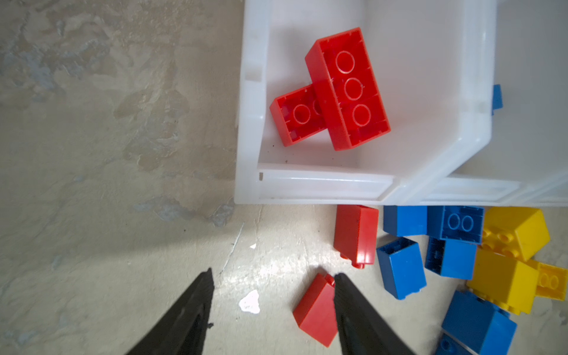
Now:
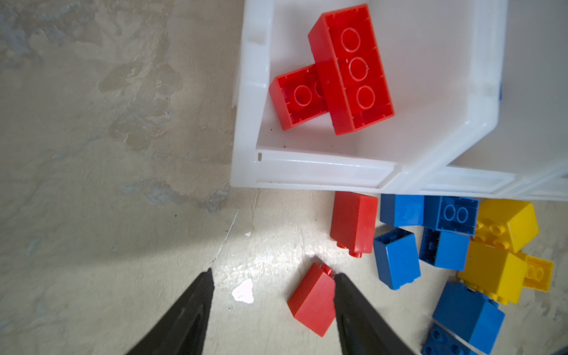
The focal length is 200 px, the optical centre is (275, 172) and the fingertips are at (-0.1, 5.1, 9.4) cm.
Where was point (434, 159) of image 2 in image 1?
[431, 172]
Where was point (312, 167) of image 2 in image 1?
[312, 184]
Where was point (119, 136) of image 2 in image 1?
[132, 158]
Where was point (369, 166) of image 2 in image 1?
[368, 181]
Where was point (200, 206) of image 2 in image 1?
[207, 221]
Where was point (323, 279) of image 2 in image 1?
[326, 289]
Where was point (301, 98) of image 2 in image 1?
[300, 117]
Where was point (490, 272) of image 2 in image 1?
[500, 281]
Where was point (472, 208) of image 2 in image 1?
[477, 216]
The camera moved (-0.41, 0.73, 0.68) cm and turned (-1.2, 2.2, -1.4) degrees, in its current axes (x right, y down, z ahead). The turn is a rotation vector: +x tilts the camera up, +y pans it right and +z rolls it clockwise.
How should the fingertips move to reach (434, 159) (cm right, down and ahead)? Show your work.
Same point in image 1: (431, 172)
Lens distortion: small
Without the rotation = (431, 172) rotated by (1.2, -2.2, 1.4) degrees = (419, 171)
Disparity in x = 419 - 434 = -15 px
Pixels from centre = 419 - 275 = 144 px
Depth = (focal length * move right - pixels from centre * move ahead) / disparity = (200 * (-0.41) - 144 * 0.68) / (-15) = (-82 - 97.92) / (-15) = -179.92 / (-15) = 12.0 cm
Right of the camera = (x - centre x) * depth / focal length = (434 - 275) * 12.0 / 200 = 9.5 cm
Down from the camera = (y - centre y) * depth / focal length = (159 - 172) * 12.0 / 200 = -0.8 cm
Offset = (right, down, depth) - fingertips = (9.5, -0.8, 12.0) - (-0.1, 5.1, 9.4) = (9.6, -5.9, 2.6) cm
Is that point where the fingertips would close? no
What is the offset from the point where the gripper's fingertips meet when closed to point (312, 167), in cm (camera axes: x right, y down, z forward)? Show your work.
Same point in image 1: (312, 184)
Lens distortion: small, but non-square pixels can throw off triangulation
Estimated depth ≈ 11.7 cm
Right of the camera = (x - centre x) * depth / focal length = (312 - 275) * 11.7 / 200 = 2.2 cm
Down from the camera = (y - centre y) * depth / focal length = (167 - 172) * 11.7 / 200 = -0.3 cm
Offset = (right, down, depth) - fingertips = (2.2, -0.3, 11.7) - (-0.1, 5.1, 9.4) = (2.3, -5.4, 2.3) cm
Is that point where the fingertips would close? no
